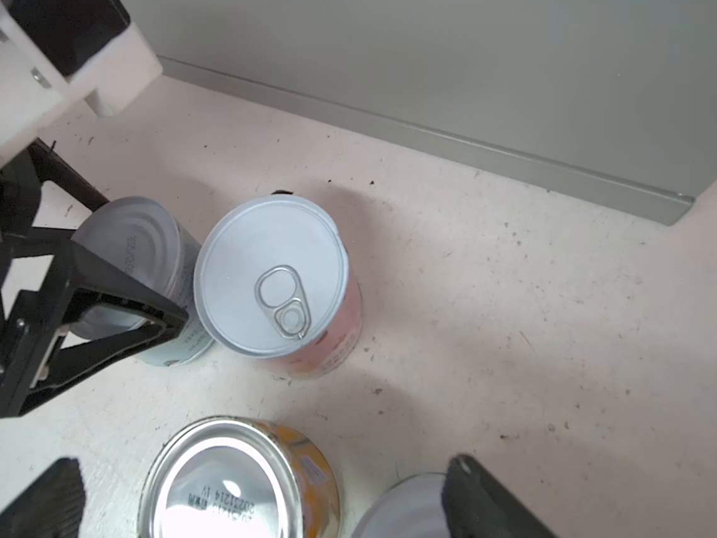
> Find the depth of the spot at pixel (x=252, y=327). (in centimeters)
Approximately 18.6 centimeters.
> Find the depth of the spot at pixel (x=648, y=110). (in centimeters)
Approximately 19.0 centimeters.
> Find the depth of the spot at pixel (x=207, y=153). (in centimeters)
Approximately 29.6 centimeters.
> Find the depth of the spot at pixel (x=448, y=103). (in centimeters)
Approximately 23.0 centimeters.
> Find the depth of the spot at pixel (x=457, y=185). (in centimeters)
Approximately 26.4 centimeters.
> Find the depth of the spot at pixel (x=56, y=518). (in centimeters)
Approximately 7.4 centimeters.
